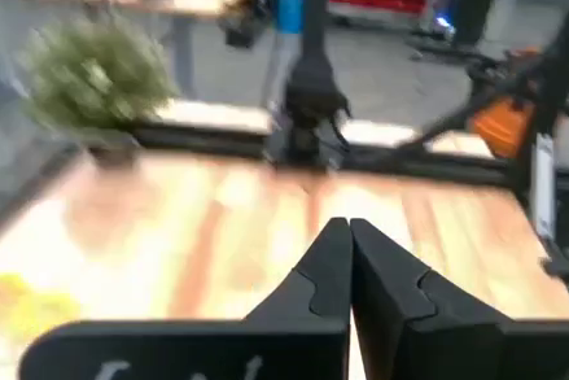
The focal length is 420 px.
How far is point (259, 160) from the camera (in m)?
0.707
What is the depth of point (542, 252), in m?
0.585
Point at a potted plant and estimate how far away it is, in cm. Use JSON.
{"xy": [99, 78], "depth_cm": 52.6}
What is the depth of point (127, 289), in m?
0.466
